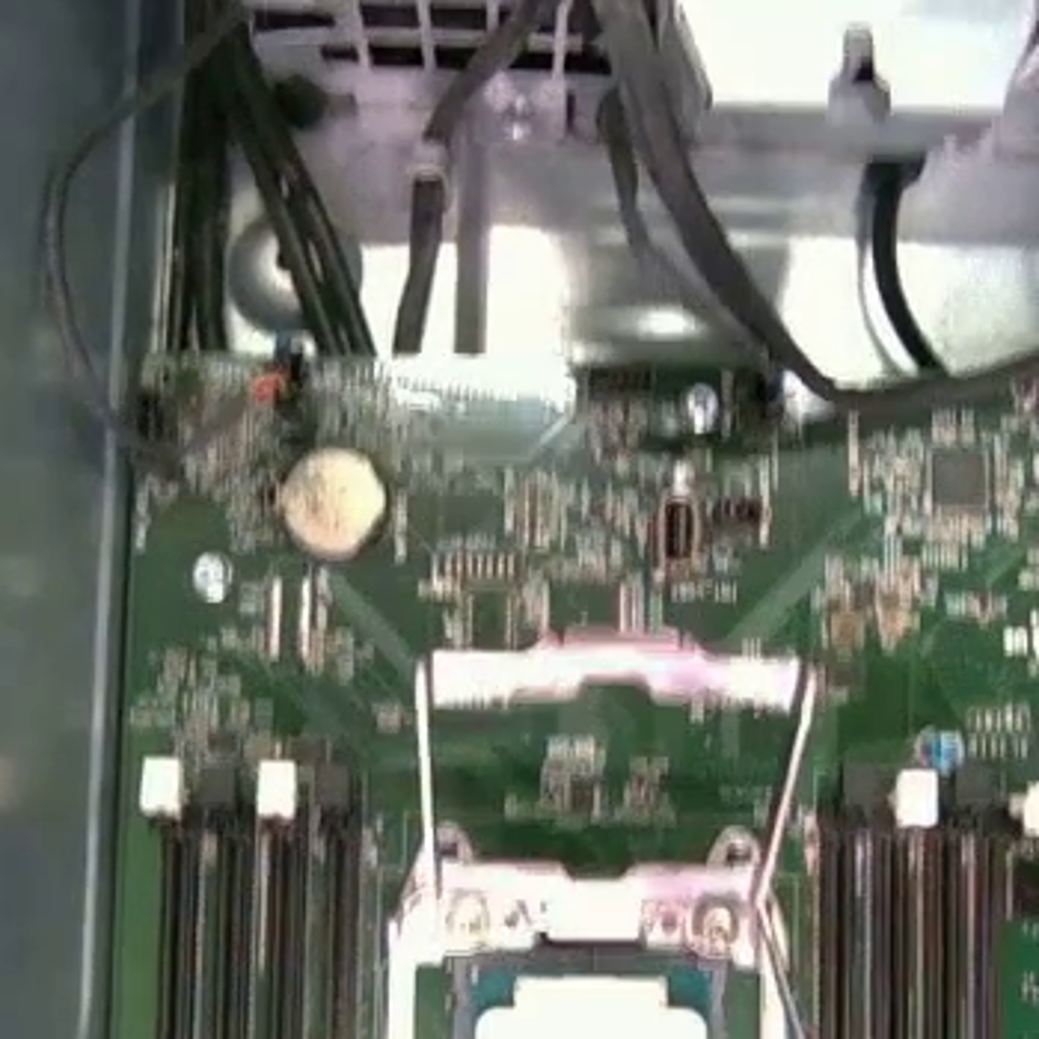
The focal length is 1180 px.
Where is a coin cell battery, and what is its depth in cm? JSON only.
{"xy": [333, 503], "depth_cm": 22.4}
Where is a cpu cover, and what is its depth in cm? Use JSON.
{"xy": [586, 921], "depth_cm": 22.0}
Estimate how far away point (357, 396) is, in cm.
23.2
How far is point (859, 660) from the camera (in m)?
0.230
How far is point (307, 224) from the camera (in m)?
0.242
